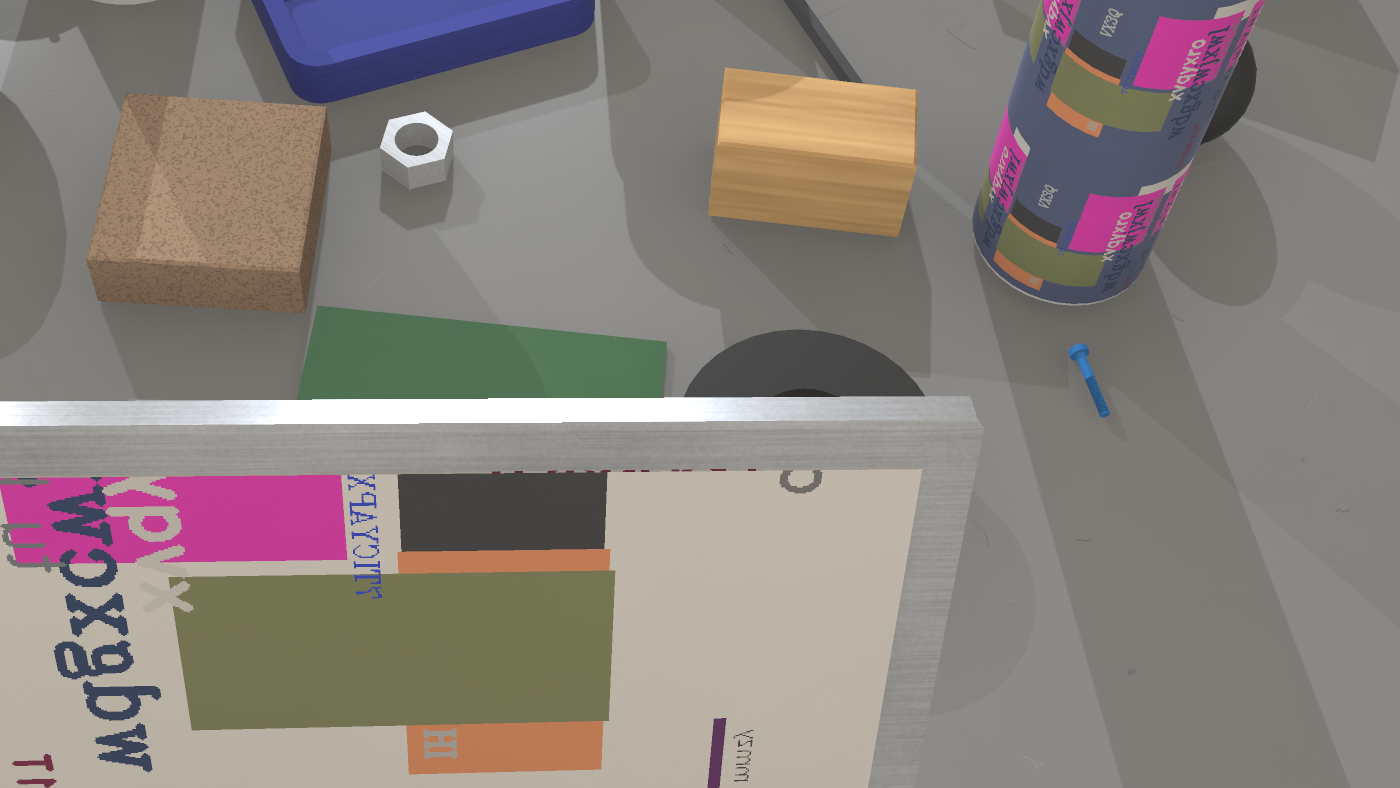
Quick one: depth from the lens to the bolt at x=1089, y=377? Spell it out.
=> Fifty-four centimetres.
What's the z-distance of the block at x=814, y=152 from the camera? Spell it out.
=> Fifty-four centimetres.
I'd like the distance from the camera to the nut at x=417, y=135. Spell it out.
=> Fifty-seven centimetres.
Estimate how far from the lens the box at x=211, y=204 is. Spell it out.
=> Fifty-three centimetres.
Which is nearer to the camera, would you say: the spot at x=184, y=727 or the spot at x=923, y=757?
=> The spot at x=184, y=727.
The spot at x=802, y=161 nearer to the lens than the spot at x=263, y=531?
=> No.
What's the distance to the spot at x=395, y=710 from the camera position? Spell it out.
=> Thirty-three centimetres.
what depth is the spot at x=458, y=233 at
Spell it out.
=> Fifty-six centimetres.
